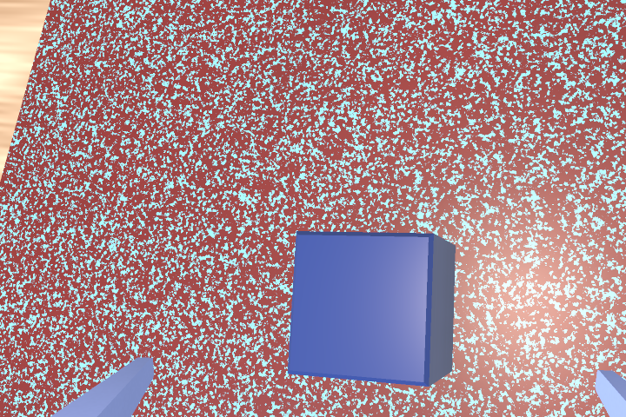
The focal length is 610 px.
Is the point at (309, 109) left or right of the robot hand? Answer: Left
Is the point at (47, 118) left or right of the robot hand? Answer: Left
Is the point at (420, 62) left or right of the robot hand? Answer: Right
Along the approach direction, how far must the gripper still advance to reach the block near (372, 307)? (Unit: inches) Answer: Approx. 1.4 in
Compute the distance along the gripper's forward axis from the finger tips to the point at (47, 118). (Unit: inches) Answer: Approx. 5.9 in
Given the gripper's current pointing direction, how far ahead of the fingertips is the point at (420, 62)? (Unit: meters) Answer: Approx. 0.108 m
